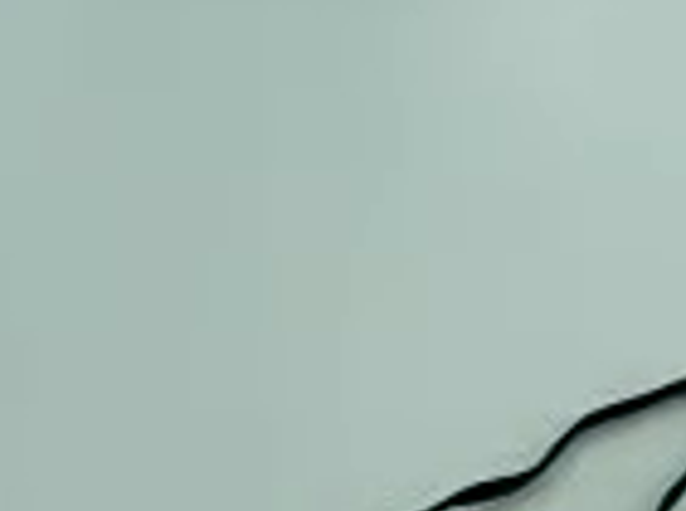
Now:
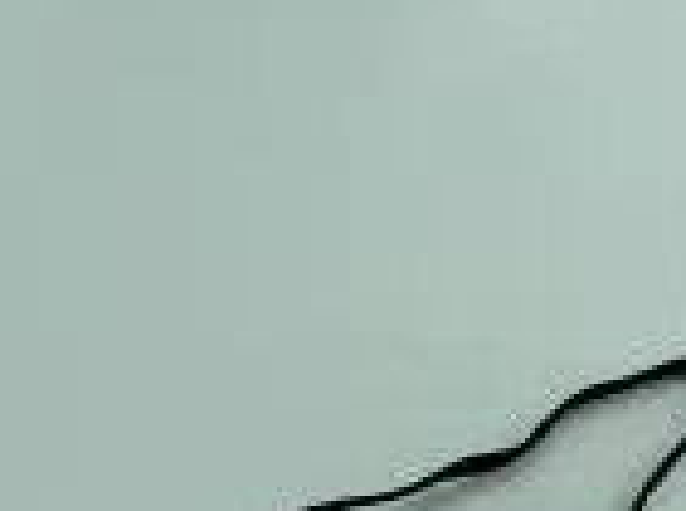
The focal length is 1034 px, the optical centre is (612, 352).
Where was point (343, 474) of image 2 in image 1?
[351, 499]
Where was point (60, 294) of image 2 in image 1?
[59, 332]
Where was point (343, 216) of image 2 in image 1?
[336, 242]
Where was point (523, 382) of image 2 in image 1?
[516, 394]
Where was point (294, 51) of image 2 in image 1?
[290, 85]
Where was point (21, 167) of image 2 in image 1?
[22, 213]
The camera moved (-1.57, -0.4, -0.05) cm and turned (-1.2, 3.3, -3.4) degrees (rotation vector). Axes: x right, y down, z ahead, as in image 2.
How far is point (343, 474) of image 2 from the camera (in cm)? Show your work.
In image 1: (351, 499)
Lens distortion: too large to triangulate
Estimated depth ≈ 19.5 cm
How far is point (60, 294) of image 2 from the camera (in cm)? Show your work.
In image 1: (59, 332)
Lens distortion: too large to triangulate
Estimated depth ≈ 19.8 cm
